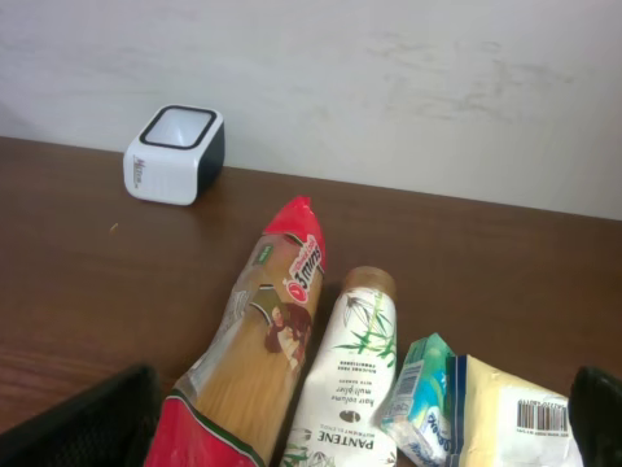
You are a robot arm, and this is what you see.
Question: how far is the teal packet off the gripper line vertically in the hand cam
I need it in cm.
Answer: 12.5 cm down

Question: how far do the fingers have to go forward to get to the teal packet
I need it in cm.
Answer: 9.9 cm

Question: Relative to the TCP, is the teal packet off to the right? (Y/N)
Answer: Y

